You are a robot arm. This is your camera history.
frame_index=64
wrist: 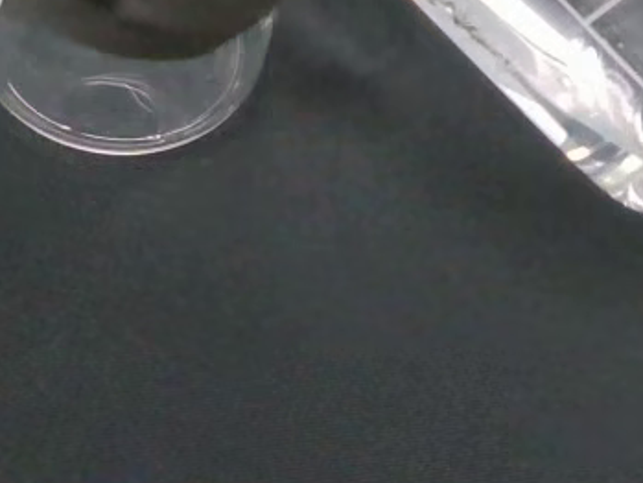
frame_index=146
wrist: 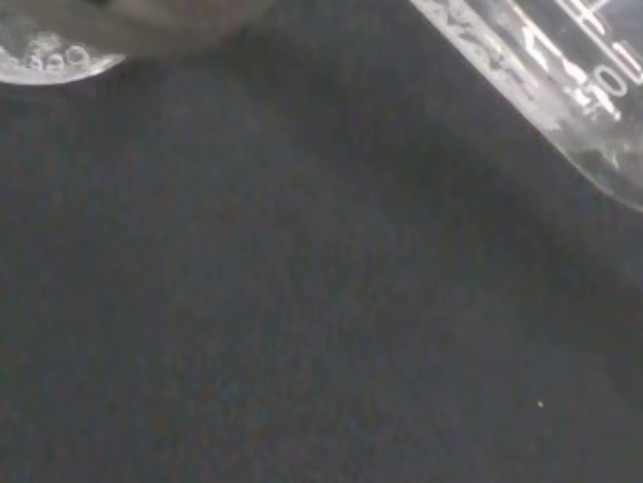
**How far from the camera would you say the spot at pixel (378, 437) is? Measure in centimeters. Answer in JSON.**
{"result_cm": 26.6}

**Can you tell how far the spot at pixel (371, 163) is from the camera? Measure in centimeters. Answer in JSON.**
{"result_cm": 27.6}

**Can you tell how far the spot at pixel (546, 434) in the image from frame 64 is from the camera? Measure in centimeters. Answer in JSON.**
{"result_cm": 23.9}

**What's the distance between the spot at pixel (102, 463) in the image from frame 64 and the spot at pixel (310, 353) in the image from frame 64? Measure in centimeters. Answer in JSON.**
{"result_cm": 4.6}

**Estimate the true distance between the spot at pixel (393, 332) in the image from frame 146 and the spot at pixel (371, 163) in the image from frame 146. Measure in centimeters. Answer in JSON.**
{"result_cm": 4.2}

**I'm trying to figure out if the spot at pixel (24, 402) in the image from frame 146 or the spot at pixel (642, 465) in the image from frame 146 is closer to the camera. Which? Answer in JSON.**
{"result": "spot at pixel (24, 402) in the image from frame 146"}

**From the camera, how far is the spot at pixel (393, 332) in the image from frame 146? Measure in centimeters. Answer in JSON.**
{"result_cm": 27.2}

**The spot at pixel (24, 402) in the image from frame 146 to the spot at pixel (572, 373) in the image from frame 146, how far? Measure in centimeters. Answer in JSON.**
{"result_cm": 13.6}

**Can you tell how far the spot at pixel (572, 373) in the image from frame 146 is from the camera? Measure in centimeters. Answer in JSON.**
{"result_cm": 29.0}

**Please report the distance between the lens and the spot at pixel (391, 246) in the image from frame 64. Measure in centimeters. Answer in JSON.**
{"result_cm": 24.8}

